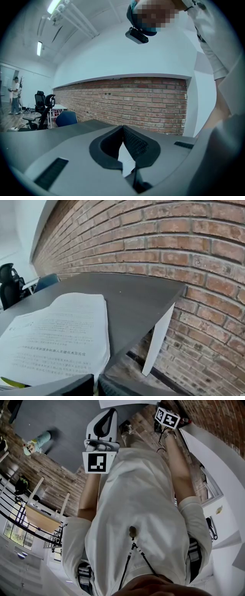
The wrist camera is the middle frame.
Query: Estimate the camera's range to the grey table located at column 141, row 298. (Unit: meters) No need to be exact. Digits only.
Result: 0.29
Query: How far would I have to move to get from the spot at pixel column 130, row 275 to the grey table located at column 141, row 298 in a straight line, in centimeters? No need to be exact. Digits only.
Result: 27
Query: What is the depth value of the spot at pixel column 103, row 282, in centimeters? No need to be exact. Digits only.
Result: 48
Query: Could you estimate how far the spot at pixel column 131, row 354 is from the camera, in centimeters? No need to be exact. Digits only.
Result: 84
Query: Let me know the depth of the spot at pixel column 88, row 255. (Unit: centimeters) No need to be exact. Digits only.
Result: 74
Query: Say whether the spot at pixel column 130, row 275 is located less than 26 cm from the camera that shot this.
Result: Nope.
